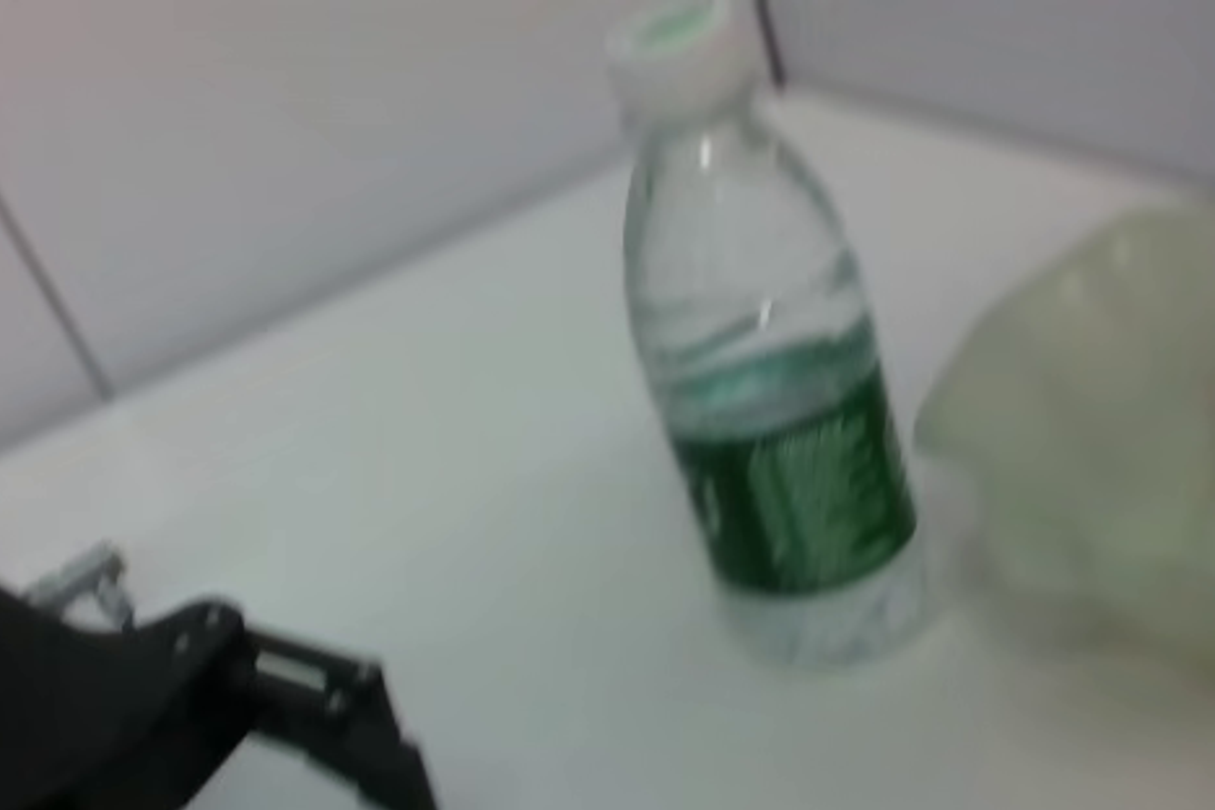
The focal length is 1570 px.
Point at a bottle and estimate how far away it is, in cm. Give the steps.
Location: (743, 286)
Endpoints: (643, 370), (864, 302)
Apparent size = √((864 − 643)² + (370 − 302)²) = 231 px
Actual size ≈ 5.6 cm
Depth = focal length × actual size ÷ apparent size = 1570 × 5.6 ÷ 231 = 38.1 cm
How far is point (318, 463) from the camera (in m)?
0.660
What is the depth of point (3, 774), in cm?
30.5
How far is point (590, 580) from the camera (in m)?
0.518
